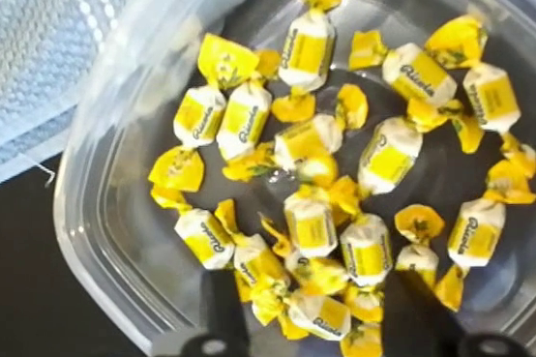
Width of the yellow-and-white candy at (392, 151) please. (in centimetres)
Best guess: 1.7 centimetres.
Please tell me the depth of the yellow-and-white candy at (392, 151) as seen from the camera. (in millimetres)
247 millimetres from the camera.
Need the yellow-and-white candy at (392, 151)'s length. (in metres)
Roughly 0.029 metres at its longest.
